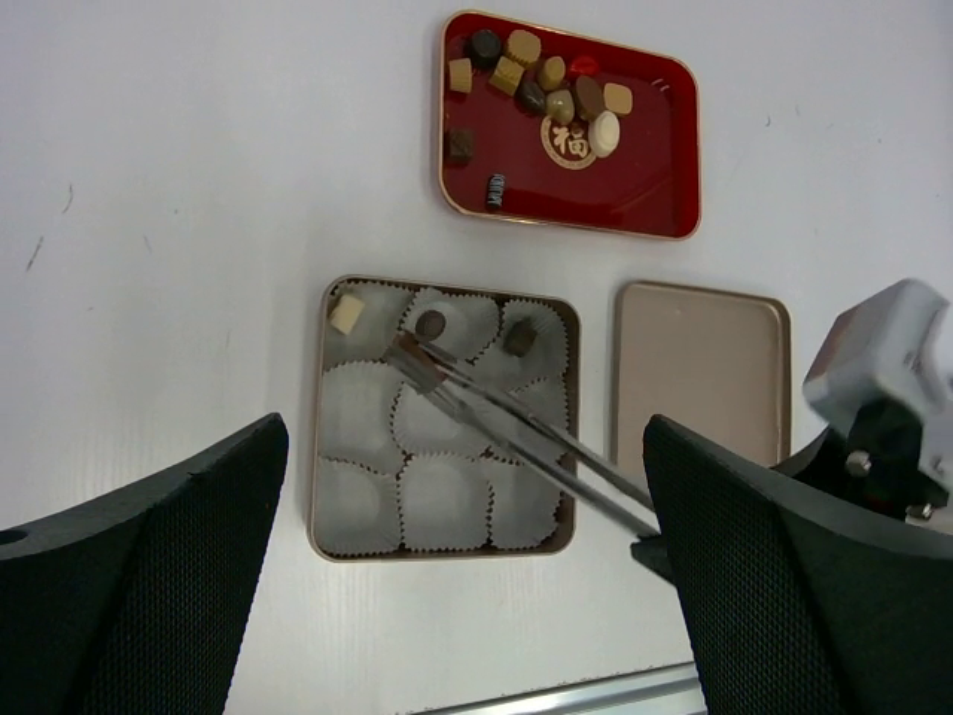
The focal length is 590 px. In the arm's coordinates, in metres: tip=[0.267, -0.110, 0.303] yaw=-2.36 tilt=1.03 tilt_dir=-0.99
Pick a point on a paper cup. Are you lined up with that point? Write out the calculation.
Paper cup: at (355, 499)
Spot straight below the gripper: (346, 432)
Gap right in the image: about 0.007 m
Gap up in the image: about -0.046 m
Image right, in the arm's axes = (cos(yaw), sin(yaw)) = (cos(-2.36), sin(-2.36)) = (-0.710, -0.704)
Image up, in the arm's axes = (-sin(yaw), cos(yaw)) = (0.704, -0.710)
Move = gap right * image right + gap up * image up = 0.007 * (-0.710, -0.704) + (-0.046) * (0.704, -0.710) = (-0.037, 0.028) m
Goal = tip + move = (0.267, -0.110) + (-0.037, 0.028) = (0.230, -0.082) m
Length of the move = sqrt((-0.037)^2 + 0.028^2) = 0.046 m
Lined up (within 0.02 m)? 0.046 >= 0.02, so no
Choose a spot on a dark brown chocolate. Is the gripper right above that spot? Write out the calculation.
Dark brown chocolate: at (484, 45)
Spot straight below the gripper: (346, 432)
Gap right in the image: about 0.099 m
Gap up in the image: about 0.305 m
Image right, in the arm's axes = (cos(yaw), sin(yaw)) = (cos(-2.36), sin(-2.36)) = (-0.710, -0.704)
Image up, in the arm's axes = (-sin(yaw), cos(yaw)) = (0.704, -0.710)
Move = gap right * image right + gap up * image up = 0.099 * (-0.710, -0.704) + 0.305 * (0.704, -0.710) = (0.144, -0.286) m
Goal = tip + move = (0.267, -0.110) + (0.144, -0.286) = (0.411, -0.396) m
Length of the move = sqrt(0.144^2 + (-0.286)^2) = 0.320 m
Lined up (within 0.02 m)? 0.320 >= 0.02, so no
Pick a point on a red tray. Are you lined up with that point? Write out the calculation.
Red tray: at (644, 189)
Spot straight below the gripper: (346, 432)
Gap right in the image: about 0.253 m
Gap up in the image: about 0.212 m
Image right, in the arm's axes = (cos(yaw), sin(yaw)) = (cos(-2.36), sin(-2.36)) = (-0.710, -0.704)
Image up, in the arm's axes = (-sin(yaw), cos(yaw)) = (0.704, -0.710)
Move = gap right * image right + gap up * image up = 0.253 * (-0.710, -0.704) + 0.212 * (0.704, -0.710) = (-0.030, -0.329) m
Goal = tip + move = (0.267, -0.110) + (-0.030, -0.329) = (0.237, -0.439) m
Length of the move = sqrt((-0.030)^2 + (-0.329)^2) = 0.330 m
Lined up (within 0.02 m)? 0.330 >= 0.02, so no
